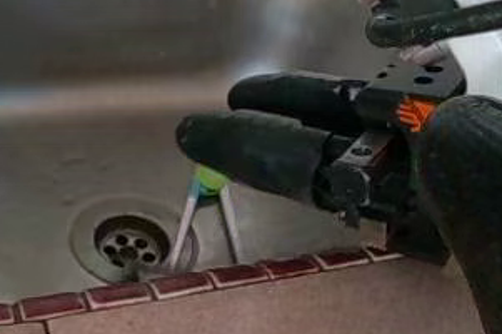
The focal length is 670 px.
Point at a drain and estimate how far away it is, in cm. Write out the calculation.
Pixel: (120, 232)
Edge pixels: (70, 238), (174, 238)
Size in the image = 174 - 70 = 104 px
Actual size ≈ 7.0 cm
Depth = focal length * actual size / size in the image = 670 * 7.0 / 104 = 45.1 cm
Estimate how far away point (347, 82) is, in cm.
23.5
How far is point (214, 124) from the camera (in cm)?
24.5
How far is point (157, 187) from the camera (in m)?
0.488
